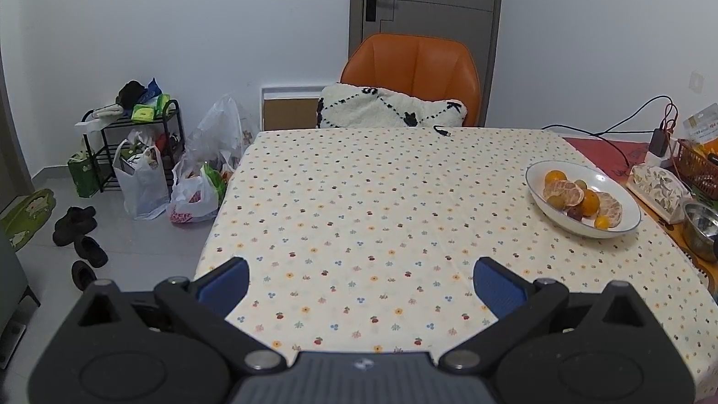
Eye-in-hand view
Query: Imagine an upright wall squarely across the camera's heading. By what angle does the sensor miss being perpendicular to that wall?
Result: 56°
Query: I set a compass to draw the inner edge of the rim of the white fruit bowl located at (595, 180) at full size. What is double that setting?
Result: 191 millimetres
